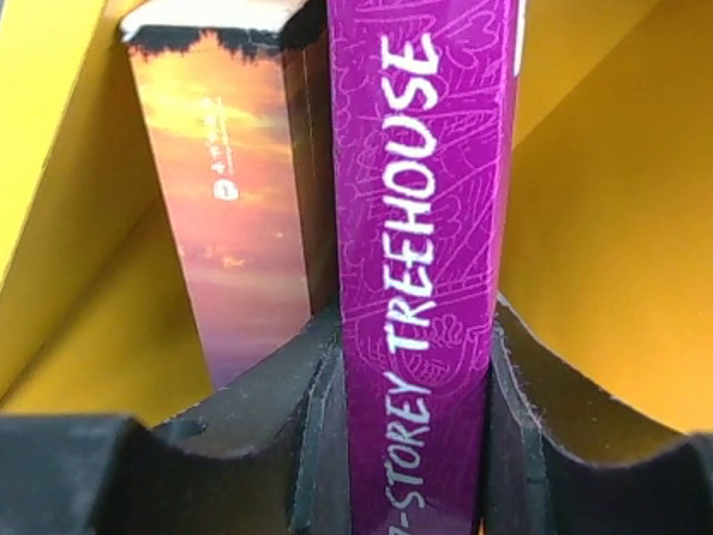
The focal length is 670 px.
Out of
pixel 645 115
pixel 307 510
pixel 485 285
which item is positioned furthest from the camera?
pixel 645 115

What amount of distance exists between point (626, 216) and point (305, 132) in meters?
0.151

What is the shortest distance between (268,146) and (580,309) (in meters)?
0.148

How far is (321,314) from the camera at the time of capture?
122 mm

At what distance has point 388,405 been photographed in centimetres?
10.9

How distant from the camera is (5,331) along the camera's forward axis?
162 mm

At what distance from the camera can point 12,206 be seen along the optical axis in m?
0.114

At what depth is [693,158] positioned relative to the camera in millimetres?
202

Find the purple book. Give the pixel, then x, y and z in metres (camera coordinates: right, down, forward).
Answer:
(420,144), at (0.008, -0.016, 0.086)

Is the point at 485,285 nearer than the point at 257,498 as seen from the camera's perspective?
No

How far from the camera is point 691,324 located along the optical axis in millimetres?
171

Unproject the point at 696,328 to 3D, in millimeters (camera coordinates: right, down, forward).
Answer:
(88, 16, 168)

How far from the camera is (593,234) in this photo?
233mm

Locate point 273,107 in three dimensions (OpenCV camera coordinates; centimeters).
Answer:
(-1.2, -2.4, 10.0)

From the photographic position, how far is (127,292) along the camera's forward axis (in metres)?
0.267

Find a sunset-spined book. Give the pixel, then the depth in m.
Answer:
(223,213), 0.115 m

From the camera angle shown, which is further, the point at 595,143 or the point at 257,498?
the point at 595,143

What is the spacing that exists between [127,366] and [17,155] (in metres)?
0.162

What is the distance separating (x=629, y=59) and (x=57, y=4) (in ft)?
0.806
